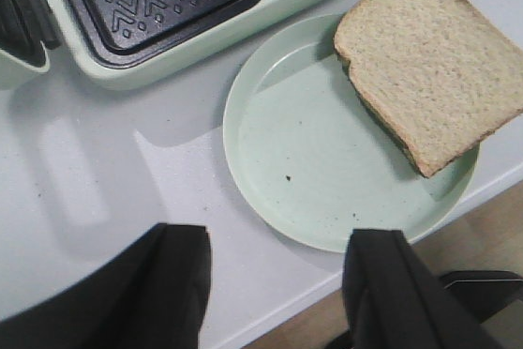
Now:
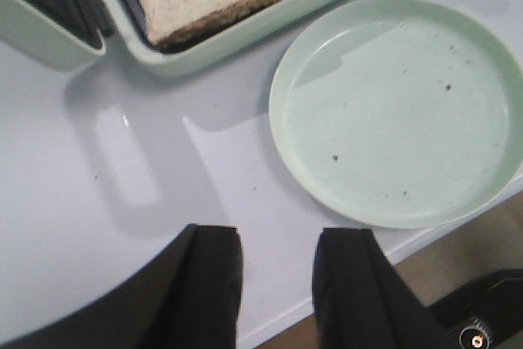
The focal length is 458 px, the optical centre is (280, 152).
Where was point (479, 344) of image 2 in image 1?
hidden
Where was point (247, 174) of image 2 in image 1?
[200, 192]
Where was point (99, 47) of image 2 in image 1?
[43, 63]
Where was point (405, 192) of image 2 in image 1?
[354, 215]
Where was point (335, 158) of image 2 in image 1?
[287, 178]
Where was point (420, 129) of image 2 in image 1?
[373, 151]
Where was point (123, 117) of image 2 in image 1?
[71, 131]
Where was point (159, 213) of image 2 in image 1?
[107, 231]
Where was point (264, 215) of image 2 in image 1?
[216, 234]
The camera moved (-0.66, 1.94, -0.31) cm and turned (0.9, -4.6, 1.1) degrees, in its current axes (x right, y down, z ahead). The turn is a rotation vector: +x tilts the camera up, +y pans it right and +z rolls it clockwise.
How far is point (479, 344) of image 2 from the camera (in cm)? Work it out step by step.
In image 1: hidden, so can't triangulate
Depth by eye ≈ 85.0 cm
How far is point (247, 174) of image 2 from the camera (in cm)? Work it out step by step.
In image 1: (200, 192)
Lens distortion: small
Corrected for the turn = (200, 192) rotated by (-0.9, 4.6, -1.1) degrees = (238, 200)
Parallax in y = 200 − 174 = 26 px
Pixels from centre = 200 − 152 = 48 px
Depth = (focal length × move down − pixels from centre × move ahead) ÷ parallax = (458 × 1.94 − 48 × (-0.31)) ÷ 26 = (888.52 − (-14.88)) ÷ 26 = 903.4 ÷ 26 = 34.7 cm
